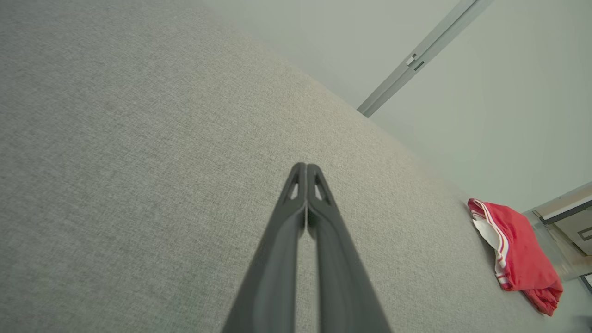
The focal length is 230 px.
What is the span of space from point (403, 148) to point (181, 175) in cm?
45.3

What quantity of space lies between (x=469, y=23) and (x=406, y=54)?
0.17 metres

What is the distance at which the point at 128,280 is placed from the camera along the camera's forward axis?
13.0cm

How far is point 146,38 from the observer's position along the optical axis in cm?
24.2

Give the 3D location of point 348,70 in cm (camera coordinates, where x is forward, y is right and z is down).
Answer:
(72.4, 16.9, -28.2)

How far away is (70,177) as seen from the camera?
13.8 centimetres

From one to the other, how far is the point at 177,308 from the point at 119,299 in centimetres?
3.3

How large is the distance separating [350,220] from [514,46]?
795 mm

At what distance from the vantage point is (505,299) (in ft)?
1.14

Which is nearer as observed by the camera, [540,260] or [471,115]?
[540,260]

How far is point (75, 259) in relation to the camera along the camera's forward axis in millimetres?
122

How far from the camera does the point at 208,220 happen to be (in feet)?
0.55

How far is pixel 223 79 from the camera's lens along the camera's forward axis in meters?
0.27

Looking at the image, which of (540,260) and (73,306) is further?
(540,260)

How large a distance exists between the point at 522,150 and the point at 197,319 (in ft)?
3.82

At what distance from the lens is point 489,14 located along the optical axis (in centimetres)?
58.9

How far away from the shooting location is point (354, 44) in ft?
2.22

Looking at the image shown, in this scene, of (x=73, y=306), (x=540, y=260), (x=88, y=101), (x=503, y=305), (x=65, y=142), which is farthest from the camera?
(x=540, y=260)

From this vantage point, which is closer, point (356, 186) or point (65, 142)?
point (65, 142)

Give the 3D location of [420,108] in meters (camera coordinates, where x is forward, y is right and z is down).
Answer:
(0.782, 0.435, -0.172)

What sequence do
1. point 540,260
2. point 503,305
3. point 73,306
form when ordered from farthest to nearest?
point 540,260, point 503,305, point 73,306

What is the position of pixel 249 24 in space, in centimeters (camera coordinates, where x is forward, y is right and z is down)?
(67.4, -13.8, -40.2)

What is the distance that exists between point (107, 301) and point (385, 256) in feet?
0.79
